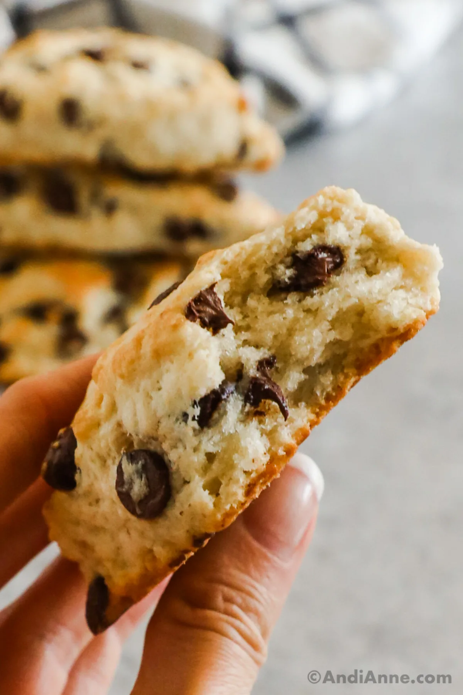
(1) will need to grip the chocolate chip at (x=143, y=483), how wide is it
(in centimetres) Return JSON.
Solution: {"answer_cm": 1.0}
(2) The bitten scone at (x=227, y=389) — real length (centimetres)? Return JSON.
Solution: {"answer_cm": 7.1}
